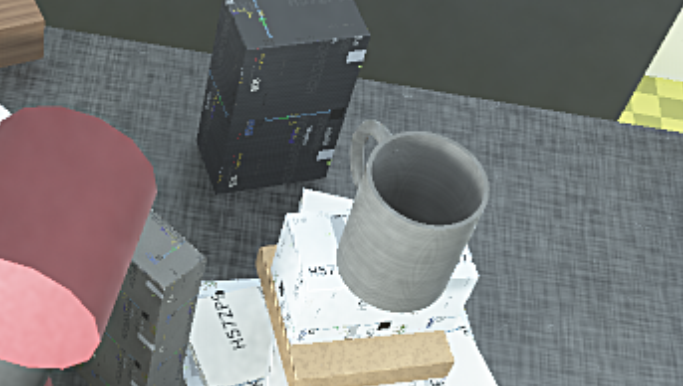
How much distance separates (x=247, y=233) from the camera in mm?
1097

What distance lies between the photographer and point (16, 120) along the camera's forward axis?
1.936ft

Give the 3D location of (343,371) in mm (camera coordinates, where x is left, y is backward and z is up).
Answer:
(-1, -907, -123)

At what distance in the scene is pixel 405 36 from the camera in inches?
62.81

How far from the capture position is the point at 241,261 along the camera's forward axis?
107.8 cm

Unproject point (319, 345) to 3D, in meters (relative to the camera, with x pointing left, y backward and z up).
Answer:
(0.015, -0.916, -0.106)

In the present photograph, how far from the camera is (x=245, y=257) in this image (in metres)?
1.082

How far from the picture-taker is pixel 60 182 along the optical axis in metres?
0.563

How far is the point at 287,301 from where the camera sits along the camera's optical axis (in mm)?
908

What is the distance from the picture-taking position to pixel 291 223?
891 millimetres
